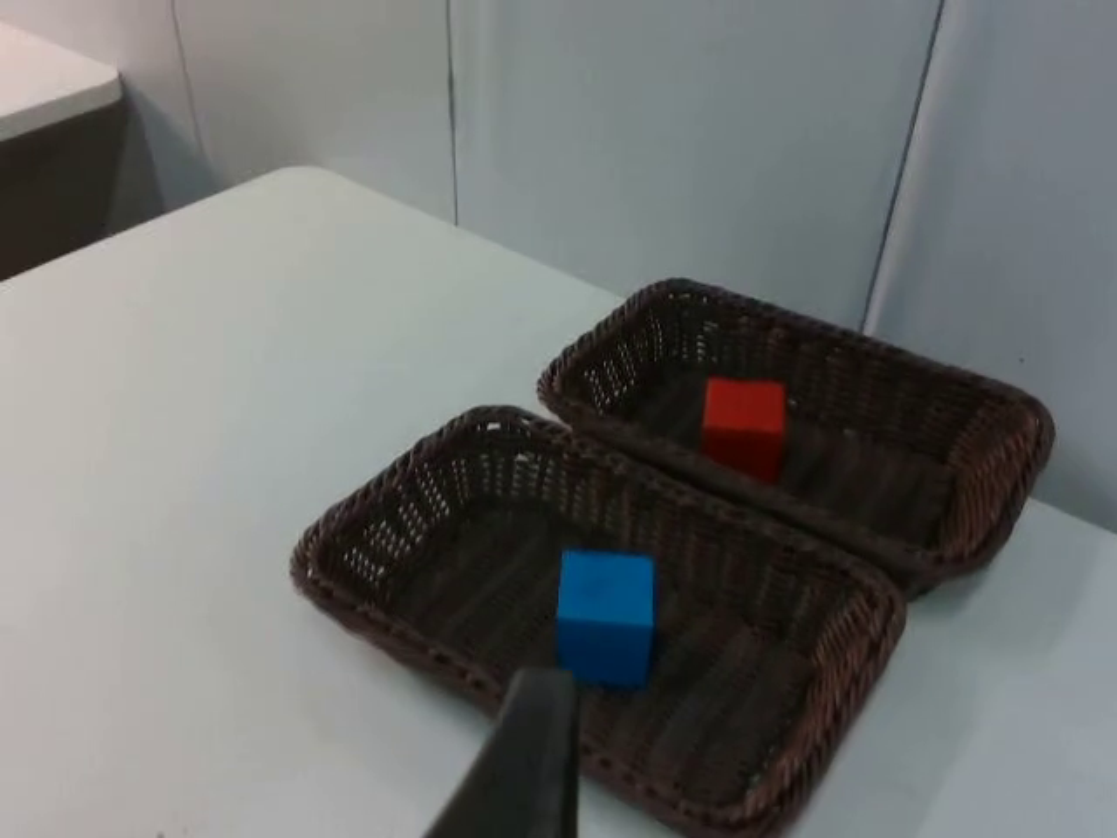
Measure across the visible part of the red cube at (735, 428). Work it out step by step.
Actual size: about 4.8 cm
Opposite edges: (704, 425), (784, 433)
Size in the image = sqrt((784 - 704)^2 + (433 - 425)^2) = 80 px
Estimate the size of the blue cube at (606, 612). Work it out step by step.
Actual size: about 6.8 cm
Opposite edges: (600, 683), (611, 554)
Size in the image = sqrt((611 - 600)^2 + (683 - 554)^2) = 129 px
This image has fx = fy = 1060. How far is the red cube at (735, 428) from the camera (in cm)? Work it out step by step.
Distance from the camera = focal length * actual size / size in the image = 1060 * 4.8 / 80 = 63.6 cm
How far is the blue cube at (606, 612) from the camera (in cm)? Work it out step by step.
Distance from the camera = focal length * actual size / size in the image = 1060 * 6.8 / 129 = 55.9 cm
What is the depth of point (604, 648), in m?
0.545
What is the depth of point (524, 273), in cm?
92.9
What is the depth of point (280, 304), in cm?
87.9
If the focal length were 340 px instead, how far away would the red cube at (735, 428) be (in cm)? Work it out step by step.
Distance from the camera = focal length * actual size / size in the image = 340 * 4.8 / 80 = 20.4 cm
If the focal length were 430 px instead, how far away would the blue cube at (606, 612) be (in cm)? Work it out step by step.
Distance from the camera = focal length * actual size / size in the image = 430 * 6.8 / 129 = 22.7 cm
